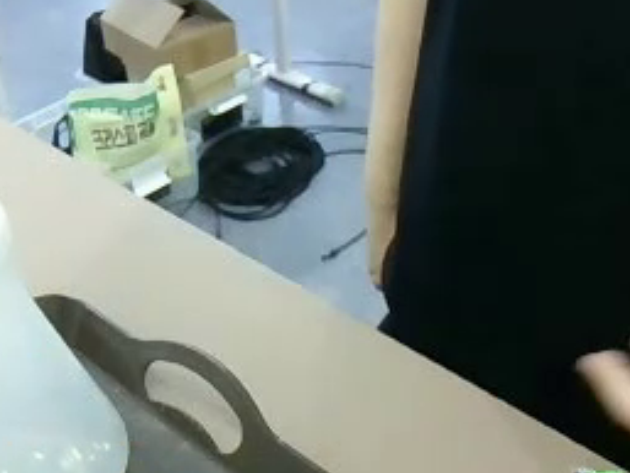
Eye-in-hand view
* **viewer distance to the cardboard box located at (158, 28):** 226.8 cm
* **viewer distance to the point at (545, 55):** 42.7 cm
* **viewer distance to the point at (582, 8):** 40.2 cm
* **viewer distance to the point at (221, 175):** 231.0 cm
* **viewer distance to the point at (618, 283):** 45.9 cm
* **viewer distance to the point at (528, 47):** 43.2 cm
